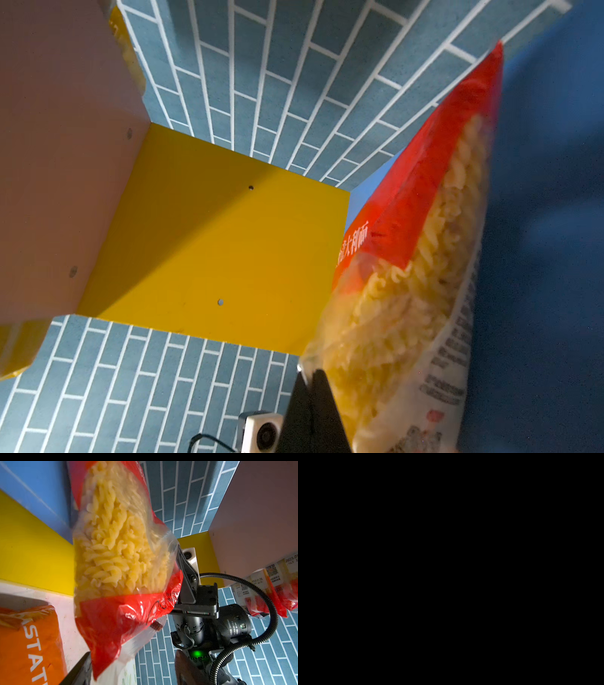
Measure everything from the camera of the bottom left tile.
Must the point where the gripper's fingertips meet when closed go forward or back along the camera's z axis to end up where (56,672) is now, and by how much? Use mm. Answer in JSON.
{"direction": "forward", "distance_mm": 39}

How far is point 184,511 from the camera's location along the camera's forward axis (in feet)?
1.65

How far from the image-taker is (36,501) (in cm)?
6.4

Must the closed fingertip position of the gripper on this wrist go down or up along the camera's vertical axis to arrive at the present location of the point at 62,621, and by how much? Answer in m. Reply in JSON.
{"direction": "down", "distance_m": 0.031}

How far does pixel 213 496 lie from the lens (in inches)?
18.61

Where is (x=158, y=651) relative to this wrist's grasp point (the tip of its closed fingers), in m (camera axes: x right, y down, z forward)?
(0.066, 0.363, 0.614)

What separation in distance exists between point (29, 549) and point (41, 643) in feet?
0.45

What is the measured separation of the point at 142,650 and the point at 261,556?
68.6 cm

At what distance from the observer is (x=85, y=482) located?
0.07m

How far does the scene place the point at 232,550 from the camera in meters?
0.38

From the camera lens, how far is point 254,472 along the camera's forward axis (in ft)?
0.90

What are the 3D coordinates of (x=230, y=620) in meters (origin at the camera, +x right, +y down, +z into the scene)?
(0.139, 0.078, 0.232)

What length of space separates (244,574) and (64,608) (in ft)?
1.38

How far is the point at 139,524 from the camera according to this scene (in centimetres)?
8.6

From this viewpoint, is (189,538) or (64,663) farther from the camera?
(189,538)

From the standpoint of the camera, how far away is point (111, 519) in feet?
0.25

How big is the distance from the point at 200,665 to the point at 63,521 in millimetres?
282

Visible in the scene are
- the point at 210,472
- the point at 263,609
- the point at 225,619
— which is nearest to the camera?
the point at 225,619

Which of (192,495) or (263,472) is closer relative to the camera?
(263,472)

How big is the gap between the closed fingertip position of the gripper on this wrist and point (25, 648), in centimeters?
11.4

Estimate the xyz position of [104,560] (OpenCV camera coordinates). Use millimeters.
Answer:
(-26, -6, 69)

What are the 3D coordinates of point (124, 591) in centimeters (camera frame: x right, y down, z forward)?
(-1.5, 1.0, 7.2)

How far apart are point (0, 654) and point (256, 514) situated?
0.42 meters

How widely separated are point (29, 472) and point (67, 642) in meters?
0.26

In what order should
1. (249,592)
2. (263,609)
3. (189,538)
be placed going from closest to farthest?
(263,609), (249,592), (189,538)

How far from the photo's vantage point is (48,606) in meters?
0.19

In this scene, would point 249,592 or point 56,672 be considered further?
point 249,592
